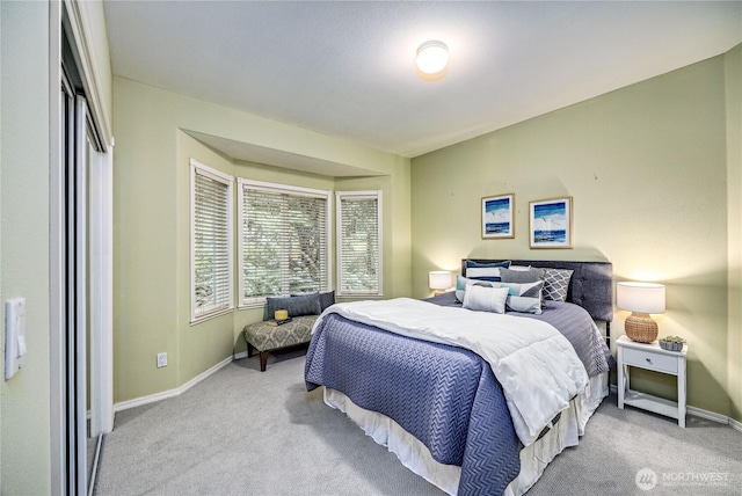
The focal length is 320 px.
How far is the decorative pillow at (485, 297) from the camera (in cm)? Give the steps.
Edge pixels: (463, 296), (506, 301)
Actual size ≈ 36.9 cm
Apparent size = √((506 - 463)² + (301 - 296)²) = 43 px
Depth = focal length · actual size / apparent size = 320 · 36.9 / 43 = 274.6 cm
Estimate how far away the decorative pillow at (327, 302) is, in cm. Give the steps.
Edge pixels: (323, 292), (323, 311)
Actual size ≈ 26.5 cm
Apparent size = 311 - 292 = 19 px
Depth = focal length · actual size / apparent size = 320 · 26.5 / 19 = 446.3 cm
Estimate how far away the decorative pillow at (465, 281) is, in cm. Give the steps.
Edge pixels: (455, 285), (491, 285)
Actual size ≈ 36.2 cm
Apparent size = 491 - 455 = 36 px
Depth = focal length · actual size / apparent size = 320 · 36.2 / 36 = 321.8 cm
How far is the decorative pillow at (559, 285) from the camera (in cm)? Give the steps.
Edge pixels: (558, 268), (558, 301)
Actual size ≈ 31.3 cm
Apparent size = 301 - 268 = 33 px
Depth = focal length · actual size / apparent size = 320 · 31.3 / 33 = 303.5 cm
